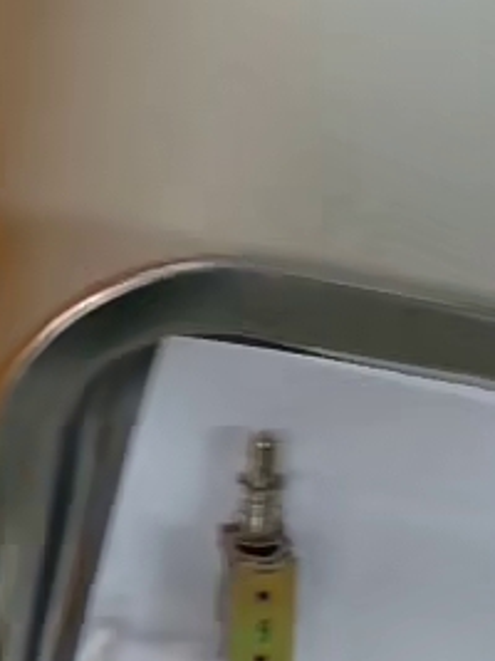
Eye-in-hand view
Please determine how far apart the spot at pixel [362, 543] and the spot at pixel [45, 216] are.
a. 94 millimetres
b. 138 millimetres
a.
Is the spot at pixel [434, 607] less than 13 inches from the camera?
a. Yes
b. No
a.
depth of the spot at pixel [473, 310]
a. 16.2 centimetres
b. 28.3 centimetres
a.
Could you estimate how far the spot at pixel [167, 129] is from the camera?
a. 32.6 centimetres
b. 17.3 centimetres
b.
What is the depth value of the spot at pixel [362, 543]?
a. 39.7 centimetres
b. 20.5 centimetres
b.
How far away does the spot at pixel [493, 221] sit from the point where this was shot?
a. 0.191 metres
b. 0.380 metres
a.
